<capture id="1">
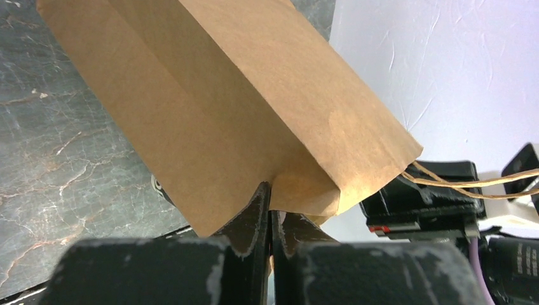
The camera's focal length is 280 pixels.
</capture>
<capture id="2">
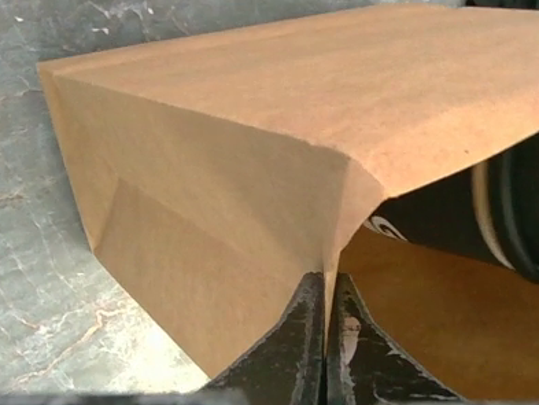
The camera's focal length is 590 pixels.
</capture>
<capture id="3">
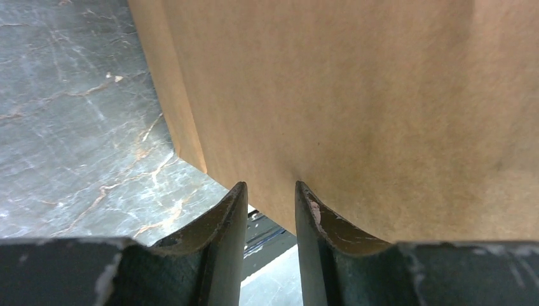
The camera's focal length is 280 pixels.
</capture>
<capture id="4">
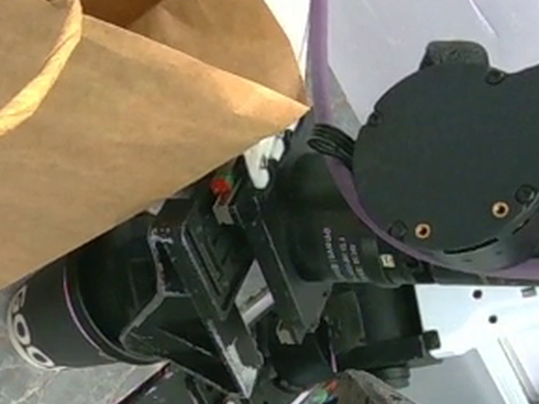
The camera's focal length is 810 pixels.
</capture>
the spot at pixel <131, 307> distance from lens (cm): 40
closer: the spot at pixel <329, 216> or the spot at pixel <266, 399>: spot at pixel <329, 216>
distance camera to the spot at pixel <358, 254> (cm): 33
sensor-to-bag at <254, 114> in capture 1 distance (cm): 13
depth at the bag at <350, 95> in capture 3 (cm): 11
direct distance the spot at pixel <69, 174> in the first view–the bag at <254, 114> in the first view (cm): 28
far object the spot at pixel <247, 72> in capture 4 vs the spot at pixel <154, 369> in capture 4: spot at pixel <154, 369> in capture 4
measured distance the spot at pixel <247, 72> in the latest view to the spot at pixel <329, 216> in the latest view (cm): 8
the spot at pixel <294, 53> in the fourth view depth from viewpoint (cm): 28
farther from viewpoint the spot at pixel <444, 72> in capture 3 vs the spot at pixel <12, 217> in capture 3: spot at pixel <12, 217> in capture 3
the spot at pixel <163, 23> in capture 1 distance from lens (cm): 15
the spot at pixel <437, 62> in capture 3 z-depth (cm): 8
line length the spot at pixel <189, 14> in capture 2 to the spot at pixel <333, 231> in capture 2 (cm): 32
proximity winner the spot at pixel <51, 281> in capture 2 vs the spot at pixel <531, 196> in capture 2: spot at pixel <531, 196> in capture 2
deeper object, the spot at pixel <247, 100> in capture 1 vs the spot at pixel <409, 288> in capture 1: spot at pixel <247, 100> in capture 1
